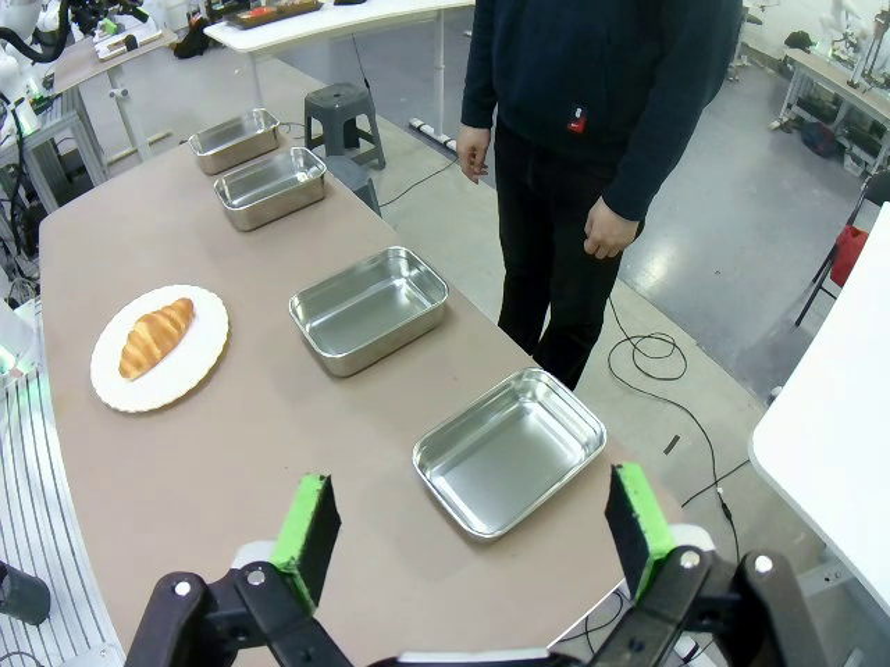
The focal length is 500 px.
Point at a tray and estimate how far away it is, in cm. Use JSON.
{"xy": [511, 450], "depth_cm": 55.2}
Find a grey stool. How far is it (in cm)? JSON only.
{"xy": [335, 104], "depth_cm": 210.7}
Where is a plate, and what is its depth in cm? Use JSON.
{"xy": [192, 357], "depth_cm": 61.4}
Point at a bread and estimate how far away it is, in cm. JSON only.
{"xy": [159, 330], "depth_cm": 61.1}
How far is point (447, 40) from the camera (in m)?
3.843
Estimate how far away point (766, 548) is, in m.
1.245
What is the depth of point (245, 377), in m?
0.608
